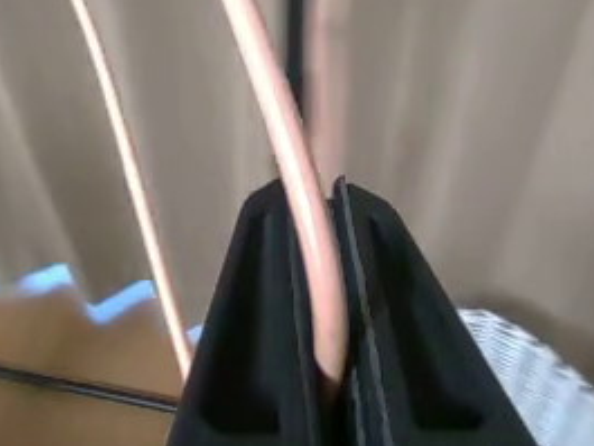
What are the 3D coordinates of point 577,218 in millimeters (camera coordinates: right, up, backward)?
(353, 5, -940)

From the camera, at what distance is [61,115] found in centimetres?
90.2

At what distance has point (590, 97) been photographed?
2.584 feet

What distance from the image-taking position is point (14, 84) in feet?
2.768

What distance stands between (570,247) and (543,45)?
339 millimetres

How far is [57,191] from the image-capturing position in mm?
1004

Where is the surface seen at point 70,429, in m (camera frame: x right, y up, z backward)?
(-0.353, -0.323, -1.118)

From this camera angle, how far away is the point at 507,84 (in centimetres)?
78.8

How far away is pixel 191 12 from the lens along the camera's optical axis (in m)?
0.762

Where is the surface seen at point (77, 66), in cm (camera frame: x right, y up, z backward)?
(-26.0, 18.5, -85.9)

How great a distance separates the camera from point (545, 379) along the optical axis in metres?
0.763

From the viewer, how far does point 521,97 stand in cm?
80.0

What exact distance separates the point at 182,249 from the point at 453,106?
0.508m

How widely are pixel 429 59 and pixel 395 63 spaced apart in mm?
35

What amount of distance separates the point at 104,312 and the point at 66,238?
19.8 cm

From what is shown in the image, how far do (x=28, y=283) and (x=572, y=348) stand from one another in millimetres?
906

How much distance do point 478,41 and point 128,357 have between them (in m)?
0.757

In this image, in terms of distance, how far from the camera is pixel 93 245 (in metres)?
1.121
